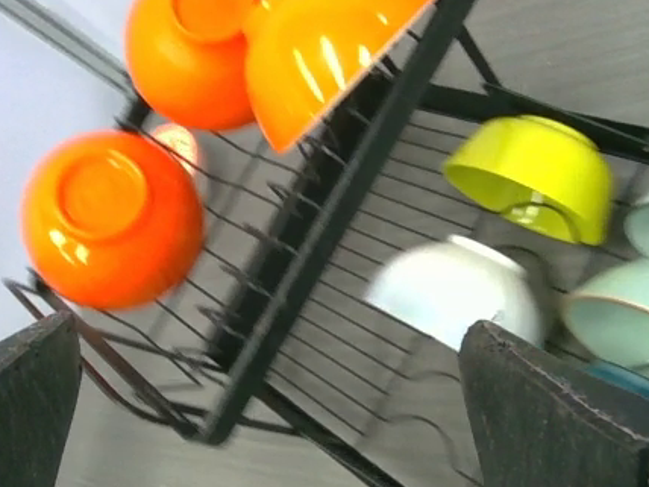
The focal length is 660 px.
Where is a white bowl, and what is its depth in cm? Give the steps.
Location: (452, 284)
Opposite edges: (394, 258), (543, 336)
Apparent size = √((543 − 394)² + (336 − 258)²) = 168 px
Physical size ≈ 10.2 cm
Distance from the camera = focal length × physical size ÷ apparent size = 660 × 10.2 ÷ 168 = 40.1 cm
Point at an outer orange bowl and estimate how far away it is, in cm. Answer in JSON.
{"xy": [328, 20], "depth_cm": 28.6}
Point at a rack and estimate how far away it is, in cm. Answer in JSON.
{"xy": [260, 349], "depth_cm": 29.3}
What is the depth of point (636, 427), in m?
0.084
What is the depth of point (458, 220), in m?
0.532
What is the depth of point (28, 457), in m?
0.118
